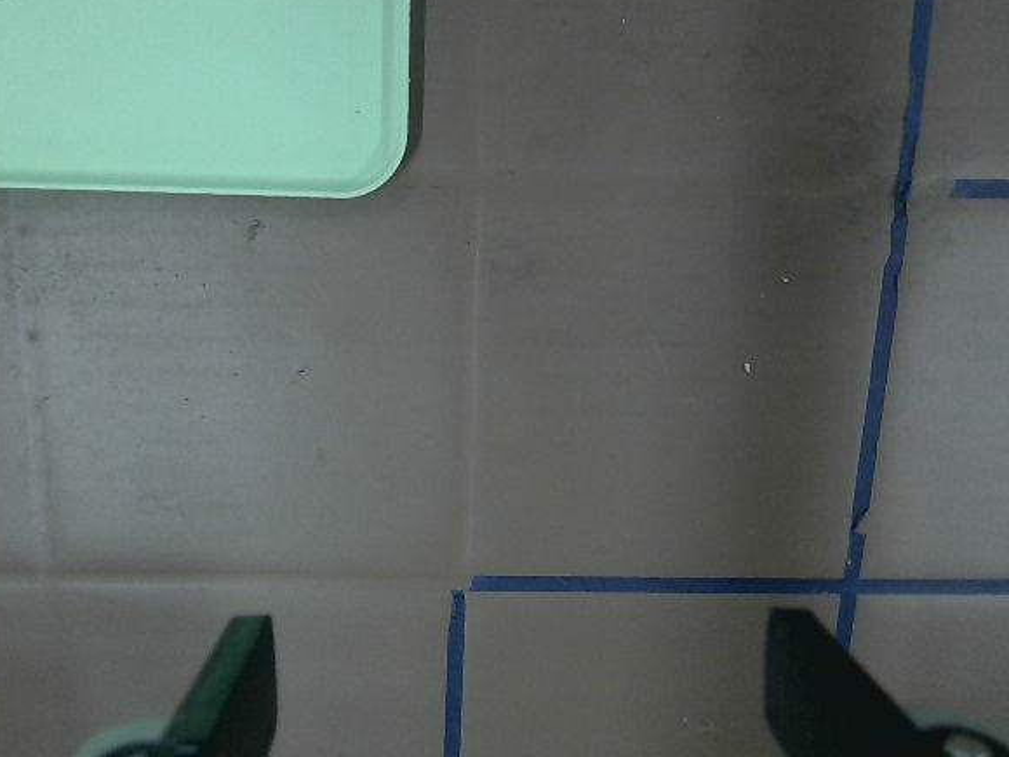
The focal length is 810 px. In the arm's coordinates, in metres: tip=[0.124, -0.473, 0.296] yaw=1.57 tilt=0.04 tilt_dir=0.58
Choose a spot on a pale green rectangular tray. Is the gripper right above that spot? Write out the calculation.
Pale green rectangular tray: pixel (141, 56)
Where the gripper would land: (470, 374)
Error right in the image ≈ -0.165 m
Error up in the image ≈ 0.172 m
Image right, in the arm's axes = (cos(yaw), sin(yaw)) = (cos(1.57), sin(1.57)) = (0.001, 1.000)
Image up, in the arm's axes = (-sin(yaw), cos(yaw)) = (-1.000, 0.001)
Move = error right * image right + error up * image up = -0.165 * (0.001, 1.000) + 0.172 * (-1.000, 0.001) = (-0.172, -0.165) m
Target = tip + move = (0.124, -0.473) + (-0.172, -0.165) = (-0.048, -0.638) m
Length of the move = sqrt((-0.172)^2 + (-0.165)^2) = 0.238 m
Lined up (within 0.02 m)? 0.238 >= 0.02, so no
